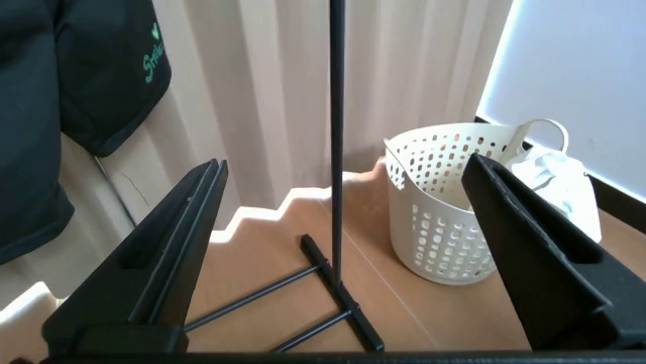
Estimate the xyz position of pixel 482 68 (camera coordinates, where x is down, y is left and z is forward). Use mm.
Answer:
(-453, -658, 1327)

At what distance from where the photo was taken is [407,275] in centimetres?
96.8

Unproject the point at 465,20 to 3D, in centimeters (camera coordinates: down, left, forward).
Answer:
(-55.0, -50.4, 113.3)

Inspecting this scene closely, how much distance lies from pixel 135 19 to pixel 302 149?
0.71 m

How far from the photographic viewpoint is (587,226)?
70.1 centimetres

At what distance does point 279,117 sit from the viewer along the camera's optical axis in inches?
40.04

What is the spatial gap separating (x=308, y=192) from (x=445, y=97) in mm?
663

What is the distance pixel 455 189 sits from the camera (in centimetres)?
110.1

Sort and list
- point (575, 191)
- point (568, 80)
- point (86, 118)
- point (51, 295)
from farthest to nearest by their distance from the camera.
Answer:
point (568, 80) → point (51, 295) → point (575, 191) → point (86, 118)

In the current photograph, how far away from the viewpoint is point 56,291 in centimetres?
88.9

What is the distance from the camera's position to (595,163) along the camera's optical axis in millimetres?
1127

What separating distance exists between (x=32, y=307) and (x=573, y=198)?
4.658 ft

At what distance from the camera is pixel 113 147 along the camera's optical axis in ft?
1.60

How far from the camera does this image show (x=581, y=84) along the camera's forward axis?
3.559 feet

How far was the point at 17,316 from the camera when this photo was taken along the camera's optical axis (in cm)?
90.7

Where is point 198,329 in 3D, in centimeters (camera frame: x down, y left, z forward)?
(38.8, 31.7, 86.1)

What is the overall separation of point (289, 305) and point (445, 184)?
2.085 ft

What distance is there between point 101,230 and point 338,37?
2.643ft

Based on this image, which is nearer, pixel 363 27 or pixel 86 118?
pixel 86 118

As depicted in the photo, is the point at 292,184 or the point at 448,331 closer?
the point at 448,331

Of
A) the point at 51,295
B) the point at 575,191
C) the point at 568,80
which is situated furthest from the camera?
the point at 568,80

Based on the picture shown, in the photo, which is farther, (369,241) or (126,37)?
(369,241)

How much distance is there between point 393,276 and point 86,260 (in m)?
0.87
